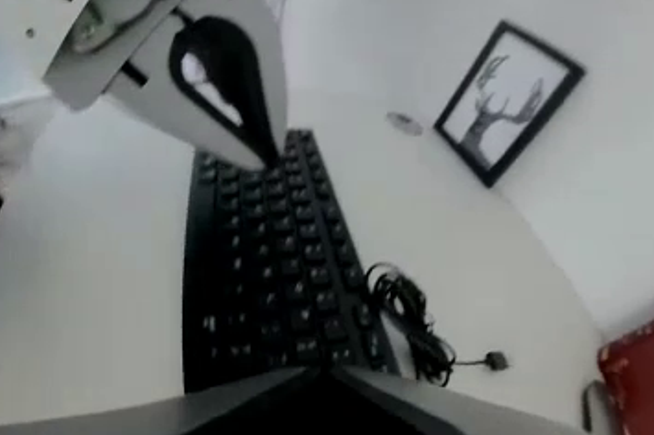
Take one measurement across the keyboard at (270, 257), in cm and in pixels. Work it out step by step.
Real span: about 11.9 cm
Opposite edges: (184, 266), (355, 249)
Span in pixels = sqrt((355 - 184)^2 + (266 - 249)^2) = 172 px
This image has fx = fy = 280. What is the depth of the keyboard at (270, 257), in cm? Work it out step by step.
Distance = focal length * real span / span in pixels = 280 * 11.9 / 172 = 19.4 cm
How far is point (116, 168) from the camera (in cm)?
23.1
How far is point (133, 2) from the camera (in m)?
0.08
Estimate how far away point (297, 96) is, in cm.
40.4
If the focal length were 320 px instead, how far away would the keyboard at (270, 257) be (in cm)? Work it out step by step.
Distance = focal length * real span / span in pixels = 320 * 11.9 / 172 = 22.1 cm
